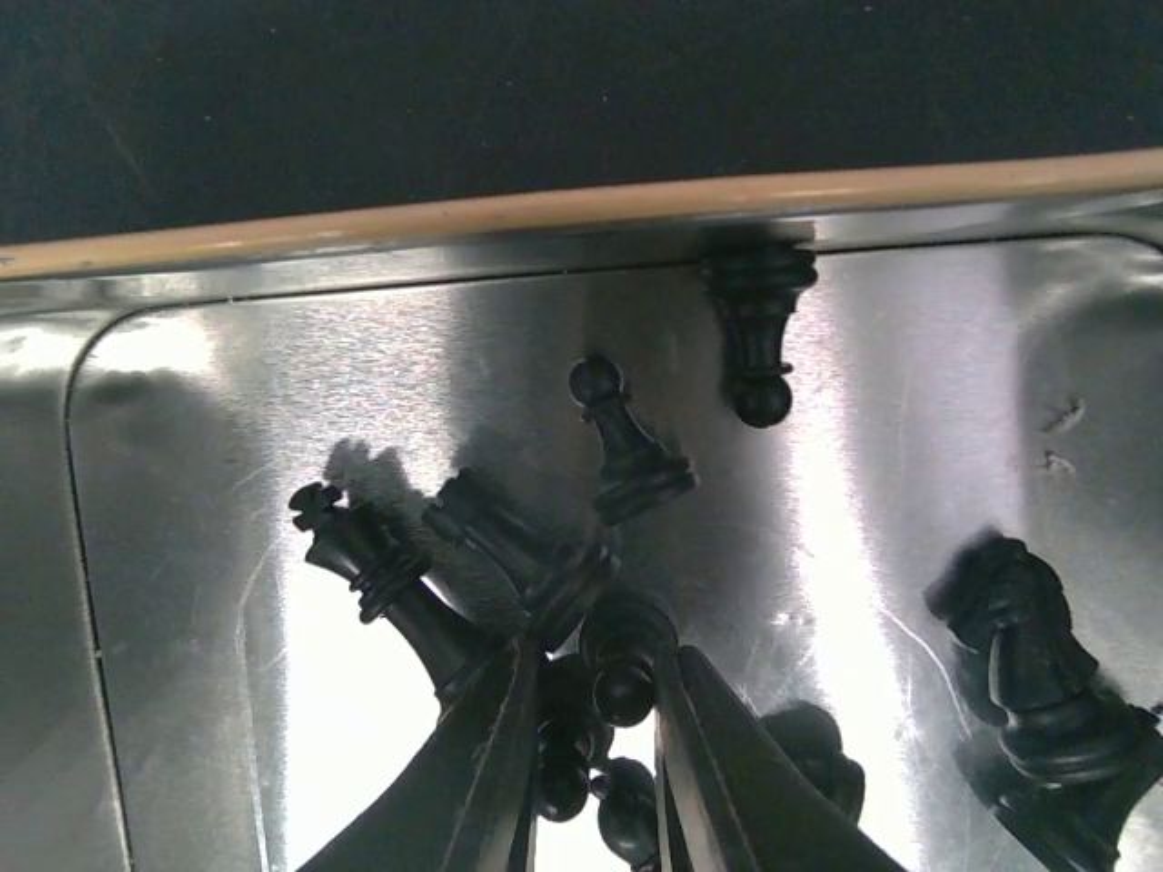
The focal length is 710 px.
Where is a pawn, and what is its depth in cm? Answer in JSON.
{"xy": [627, 445], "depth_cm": 10.2}
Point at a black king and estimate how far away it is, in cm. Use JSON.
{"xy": [373, 564], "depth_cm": 10.8}
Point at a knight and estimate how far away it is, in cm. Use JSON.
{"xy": [1036, 682], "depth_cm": 10.1}
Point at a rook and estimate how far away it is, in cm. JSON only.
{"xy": [518, 545], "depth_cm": 10.4}
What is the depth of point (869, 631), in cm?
11.3
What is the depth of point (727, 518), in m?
0.112
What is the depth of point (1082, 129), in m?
0.105
